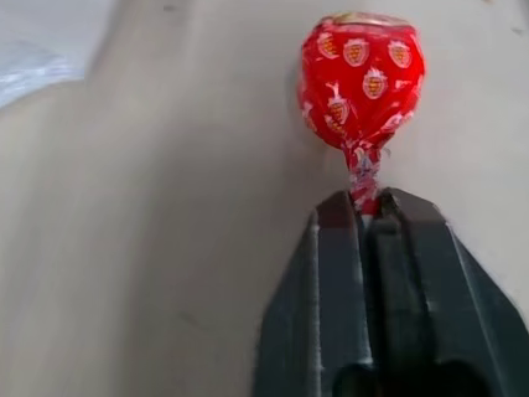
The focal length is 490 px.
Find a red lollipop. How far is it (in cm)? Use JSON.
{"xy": [362, 76], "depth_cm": 10.0}
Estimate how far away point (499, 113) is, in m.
0.117
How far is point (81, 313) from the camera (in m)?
0.094
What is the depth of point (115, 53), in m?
0.119
